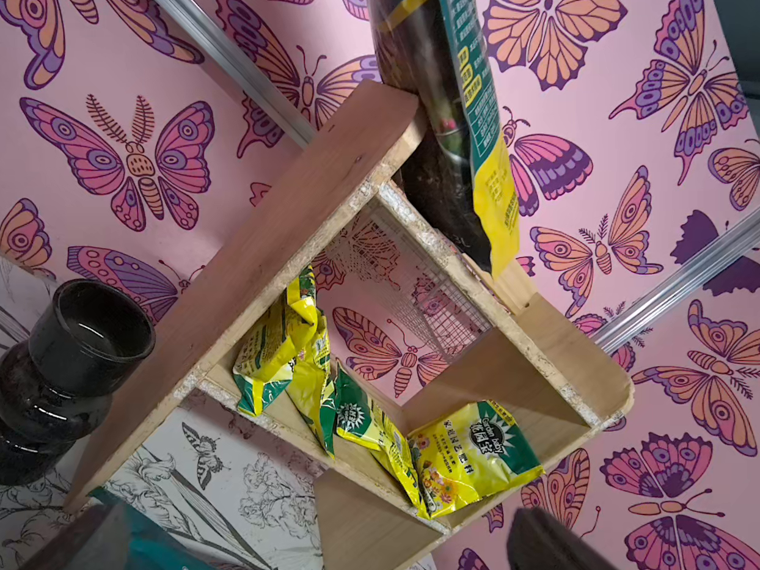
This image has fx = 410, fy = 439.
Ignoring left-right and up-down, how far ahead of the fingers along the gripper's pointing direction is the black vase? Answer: 20.7cm
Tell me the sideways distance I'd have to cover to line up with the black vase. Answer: 20.9cm to the left
